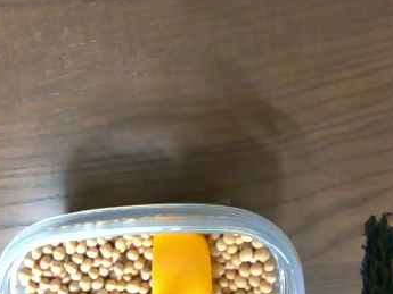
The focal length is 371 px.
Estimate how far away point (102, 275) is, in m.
0.20
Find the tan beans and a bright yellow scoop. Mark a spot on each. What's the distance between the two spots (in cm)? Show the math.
Tan beans: at (79, 286), depth: about 20.0 cm
Bright yellow scoop: at (180, 279), depth: about 18.5 cm
Gap across the image: about 5.5 cm
Depth gap = 20.0 - 18.5 = 1.5 cm
Straight-line distance = sqrt(gap across the image^2 + depth gap^2) = sqrt(5.5^2 + 1.5^2) = 5.7 cm
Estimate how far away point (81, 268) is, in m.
0.20
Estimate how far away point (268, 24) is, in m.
0.23
